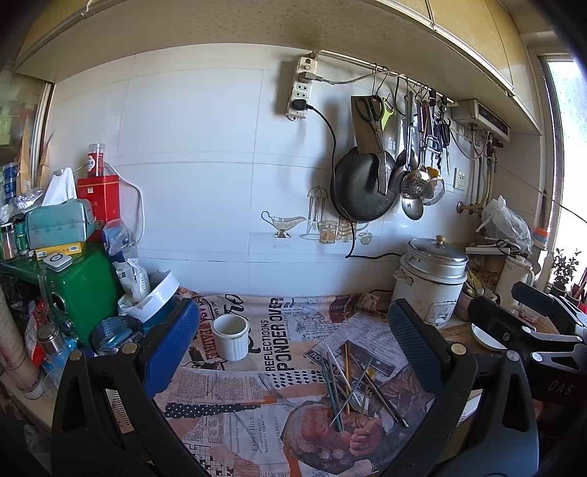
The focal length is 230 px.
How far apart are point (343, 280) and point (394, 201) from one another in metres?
0.318

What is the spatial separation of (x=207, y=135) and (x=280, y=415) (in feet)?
2.326

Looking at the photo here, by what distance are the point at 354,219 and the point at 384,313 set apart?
0.358 meters

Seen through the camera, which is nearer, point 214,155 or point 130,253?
point 130,253

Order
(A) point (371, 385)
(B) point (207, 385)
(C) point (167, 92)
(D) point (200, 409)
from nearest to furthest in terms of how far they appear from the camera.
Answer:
(D) point (200, 409), (B) point (207, 385), (A) point (371, 385), (C) point (167, 92)

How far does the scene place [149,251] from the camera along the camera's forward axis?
1.992ft

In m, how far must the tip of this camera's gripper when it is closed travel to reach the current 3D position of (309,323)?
0.599

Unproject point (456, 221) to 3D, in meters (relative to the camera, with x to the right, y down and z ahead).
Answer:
(0.726, -0.065, 0.818)

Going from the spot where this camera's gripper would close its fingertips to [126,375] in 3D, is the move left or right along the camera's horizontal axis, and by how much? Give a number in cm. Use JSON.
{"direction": "left", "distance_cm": 5.9}

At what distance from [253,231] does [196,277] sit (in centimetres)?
23.7

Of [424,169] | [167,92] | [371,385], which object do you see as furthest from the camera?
[424,169]

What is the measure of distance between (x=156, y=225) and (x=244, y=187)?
295 mm

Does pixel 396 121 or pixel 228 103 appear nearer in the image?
pixel 228 103

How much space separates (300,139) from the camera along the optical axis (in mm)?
608

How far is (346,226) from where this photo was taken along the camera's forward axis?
0.715m

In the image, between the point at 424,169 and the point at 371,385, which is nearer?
the point at 371,385

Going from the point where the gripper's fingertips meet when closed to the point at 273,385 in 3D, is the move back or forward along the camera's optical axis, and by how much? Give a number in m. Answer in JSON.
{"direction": "forward", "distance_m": 0.299}

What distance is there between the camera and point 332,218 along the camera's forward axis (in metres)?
0.697

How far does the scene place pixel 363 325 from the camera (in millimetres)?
679

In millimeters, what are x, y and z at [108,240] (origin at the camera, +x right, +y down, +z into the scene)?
(-453, 11, 413)

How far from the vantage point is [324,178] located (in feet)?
2.147

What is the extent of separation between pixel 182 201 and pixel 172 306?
0.305 meters

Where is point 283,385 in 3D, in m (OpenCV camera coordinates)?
(-0.024, 0.341, 0.434)

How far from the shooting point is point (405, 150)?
594mm

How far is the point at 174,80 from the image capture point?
479mm

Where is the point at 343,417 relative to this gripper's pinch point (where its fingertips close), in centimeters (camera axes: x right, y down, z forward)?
(10.4, 34.2, 21.8)

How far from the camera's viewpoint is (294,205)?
26.02 inches
